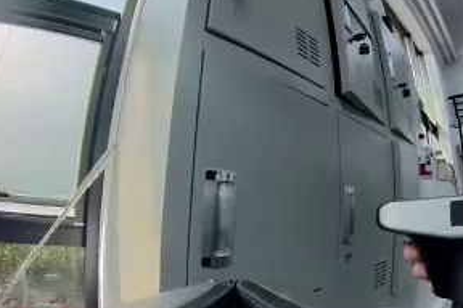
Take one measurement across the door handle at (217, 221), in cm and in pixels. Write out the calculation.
True span ~ 11.0 cm
Opposite edges: (216, 267), (220, 171)
Apparent span = sqrt((220 - 216)**2 + (267 - 171)**2) = 96 px
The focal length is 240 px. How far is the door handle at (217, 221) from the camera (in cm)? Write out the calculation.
Distance from the camera = focal length * true span / apparent span = 240 * 11.0 / 96 = 27.5 cm
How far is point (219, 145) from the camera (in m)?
0.282
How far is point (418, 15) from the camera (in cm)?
362.7
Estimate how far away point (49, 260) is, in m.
0.694
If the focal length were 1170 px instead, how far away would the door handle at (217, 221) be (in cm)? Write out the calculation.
Distance from the camera = focal length * true span / apparent span = 1170 * 11.0 / 96 = 134.1 cm
